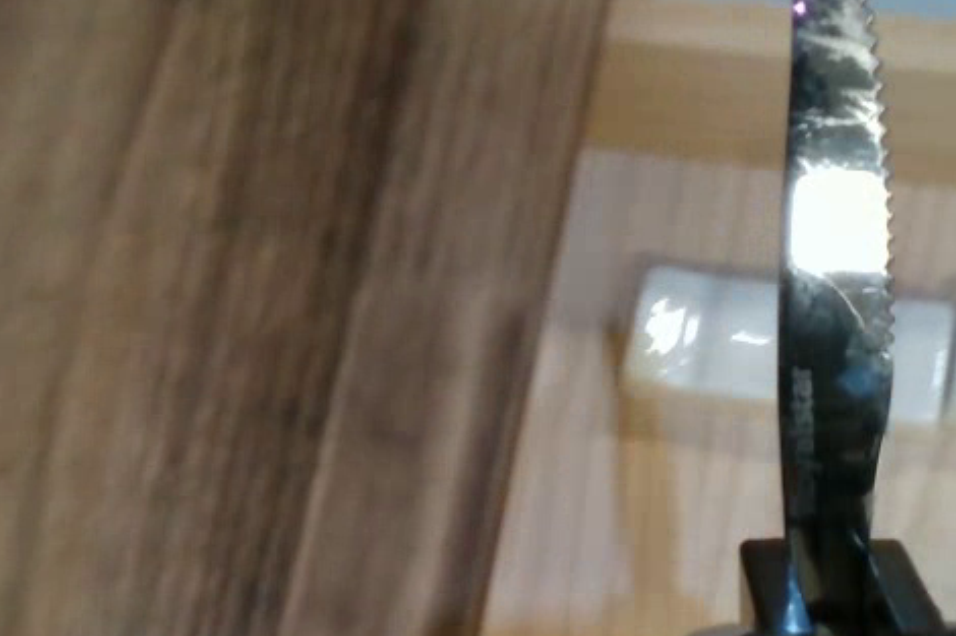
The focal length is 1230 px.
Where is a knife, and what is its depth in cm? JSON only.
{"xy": [834, 285], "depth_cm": 15.7}
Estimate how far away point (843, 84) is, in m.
0.152
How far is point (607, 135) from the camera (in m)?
0.437
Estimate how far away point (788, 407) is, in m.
0.165
